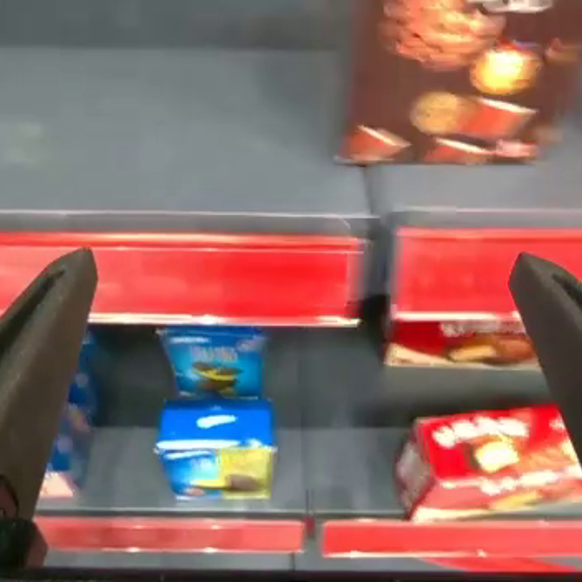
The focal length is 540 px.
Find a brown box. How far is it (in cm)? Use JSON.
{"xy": [467, 52], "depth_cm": 20.2}
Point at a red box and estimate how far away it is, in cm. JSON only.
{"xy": [486, 460], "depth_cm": 48.0}
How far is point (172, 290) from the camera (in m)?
0.238
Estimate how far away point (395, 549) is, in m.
0.590
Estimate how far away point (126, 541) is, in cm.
58.7
